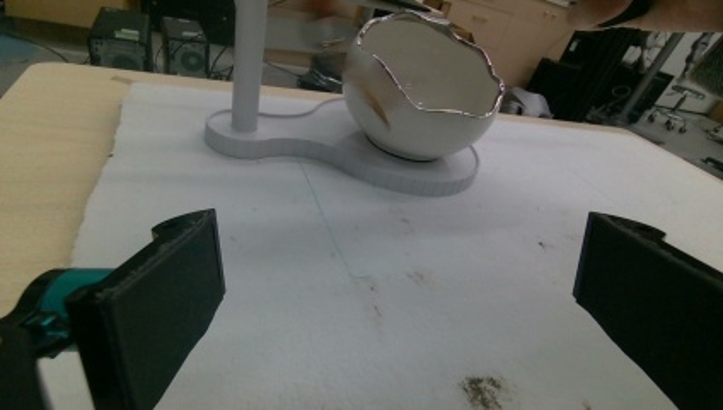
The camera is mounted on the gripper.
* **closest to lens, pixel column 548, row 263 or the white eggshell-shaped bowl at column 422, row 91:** pixel column 548, row 263
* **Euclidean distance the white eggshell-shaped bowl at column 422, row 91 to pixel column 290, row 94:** 16.8 centimetres
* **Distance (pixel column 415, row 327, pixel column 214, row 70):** 197.6 centimetres
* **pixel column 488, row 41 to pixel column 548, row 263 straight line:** 314.3 centimetres
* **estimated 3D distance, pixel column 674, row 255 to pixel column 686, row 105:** 568.6 centimetres
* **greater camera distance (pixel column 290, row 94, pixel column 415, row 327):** pixel column 290, row 94
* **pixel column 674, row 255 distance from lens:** 6.6 centimetres
